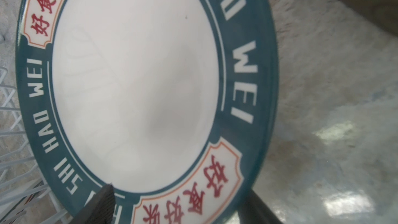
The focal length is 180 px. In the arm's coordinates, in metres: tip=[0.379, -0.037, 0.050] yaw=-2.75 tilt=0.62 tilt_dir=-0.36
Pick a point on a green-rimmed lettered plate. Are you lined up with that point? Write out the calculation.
Green-rimmed lettered plate: at (134, 69)
Spot straight below the gripper: (182, 185)
Gap right in the image ≈ -0.040 m
Gap up in the image ≈ 0.063 m
Image right, in the arm's axes = (cos(yaw), sin(yaw)) = (cos(-2.75), sin(-2.75)) = (-0.924, -0.382)
Image up, in the arm's axes = (-sin(yaw), cos(yaw)) = (0.382, -0.924)
Move = gap right × image right + gap up × image up = -0.040 × (-0.924, -0.382) + 0.063 × (0.382, -0.924) = (0.061, -0.043) m
Target = tip + move = (0.379, -0.037) + (0.061, -0.043) = (0.440, -0.080) m
Length of the move = √(0.061² + (-0.043)²) = 0.075 m
Lined up (within 0.02 m)? 0.075 ≥ 0.02, so no
